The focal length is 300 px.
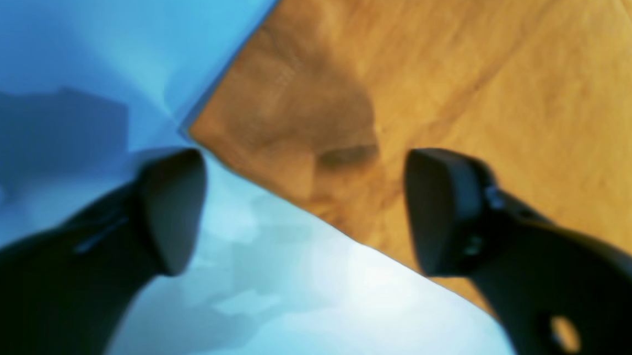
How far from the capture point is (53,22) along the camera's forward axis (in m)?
0.107

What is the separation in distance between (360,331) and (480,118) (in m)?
0.125

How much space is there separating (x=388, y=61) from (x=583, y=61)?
0.350 ft

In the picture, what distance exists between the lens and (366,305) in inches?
6.11

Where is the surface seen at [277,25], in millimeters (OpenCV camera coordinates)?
(-16, -61, 122)

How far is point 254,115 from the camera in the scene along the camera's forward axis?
0.127 metres

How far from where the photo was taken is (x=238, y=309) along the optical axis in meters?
0.141

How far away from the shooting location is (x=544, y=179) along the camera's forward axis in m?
0.164

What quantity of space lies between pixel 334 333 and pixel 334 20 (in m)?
0.150

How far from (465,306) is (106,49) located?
212mm

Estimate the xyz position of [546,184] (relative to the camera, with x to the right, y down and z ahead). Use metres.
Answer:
(0.127, 0.004, 0.165)

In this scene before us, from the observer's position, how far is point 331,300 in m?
0.151

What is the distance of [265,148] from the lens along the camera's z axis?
0.130m

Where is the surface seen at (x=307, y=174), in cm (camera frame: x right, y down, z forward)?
(-0.4, -0.1, 13.6)

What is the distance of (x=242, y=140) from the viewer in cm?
12.8

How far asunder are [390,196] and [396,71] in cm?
5.7

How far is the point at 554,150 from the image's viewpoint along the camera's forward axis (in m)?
0.162

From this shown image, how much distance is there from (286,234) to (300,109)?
57 millimetres
